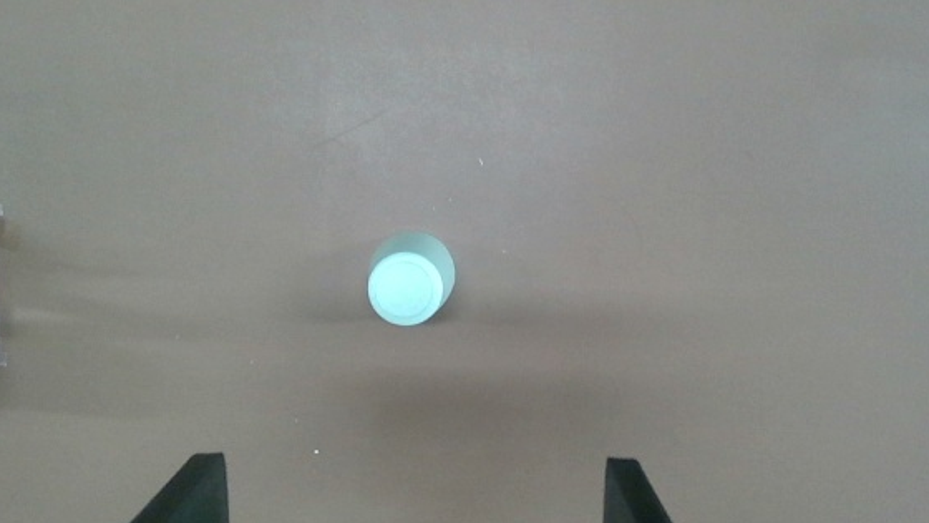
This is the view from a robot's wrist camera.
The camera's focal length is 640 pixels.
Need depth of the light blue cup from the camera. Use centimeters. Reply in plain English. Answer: The estimated depth of the light blue cup from the camera is 47.8 centimeters.
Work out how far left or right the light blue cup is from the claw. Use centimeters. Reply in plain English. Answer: The horizontal offset in the image from the tool tip to the light blue cup is 2.6 centimeters to the left.
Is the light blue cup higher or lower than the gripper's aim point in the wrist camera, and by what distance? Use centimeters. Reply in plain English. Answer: In the wrist camera image, the vertical offset of the light blue cup from the gripper's pointing line is 0.1 centimeters up.
